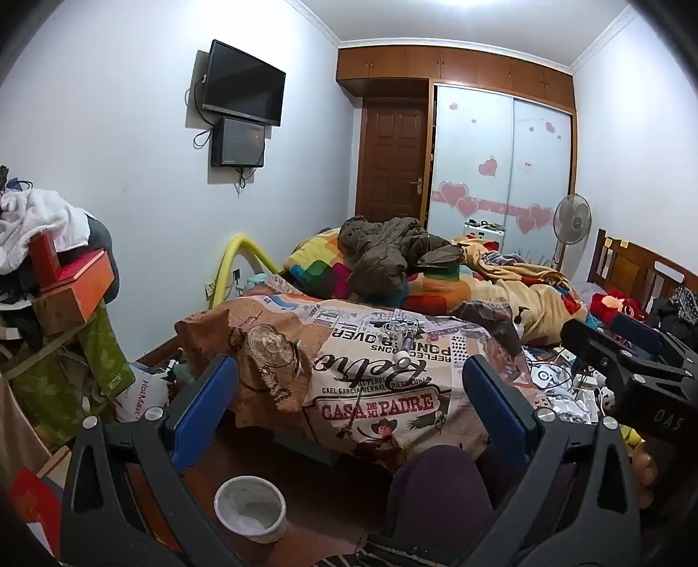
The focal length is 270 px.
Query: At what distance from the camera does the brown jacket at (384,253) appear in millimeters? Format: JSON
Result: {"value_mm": 922}
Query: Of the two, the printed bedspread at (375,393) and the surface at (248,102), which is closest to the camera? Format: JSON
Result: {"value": "printed bedspread at (375,393)"}
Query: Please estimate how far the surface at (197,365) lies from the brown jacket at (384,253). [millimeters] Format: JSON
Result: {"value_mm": 718}
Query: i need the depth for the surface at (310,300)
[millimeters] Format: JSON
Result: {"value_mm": 943}
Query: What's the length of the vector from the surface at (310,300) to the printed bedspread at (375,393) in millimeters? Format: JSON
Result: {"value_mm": 457}
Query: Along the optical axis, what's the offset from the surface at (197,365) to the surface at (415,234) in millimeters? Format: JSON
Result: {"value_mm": 380}
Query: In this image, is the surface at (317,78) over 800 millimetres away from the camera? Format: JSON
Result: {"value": true}
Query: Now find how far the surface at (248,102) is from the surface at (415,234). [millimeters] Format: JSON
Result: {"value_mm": 1244}
